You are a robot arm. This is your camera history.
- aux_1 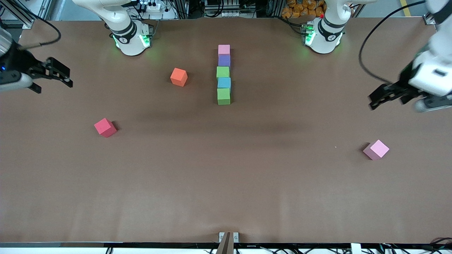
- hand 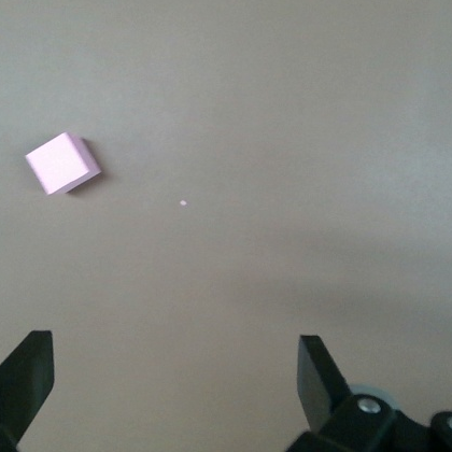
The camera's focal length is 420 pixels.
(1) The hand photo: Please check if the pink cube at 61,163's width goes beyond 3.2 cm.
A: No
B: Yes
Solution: B
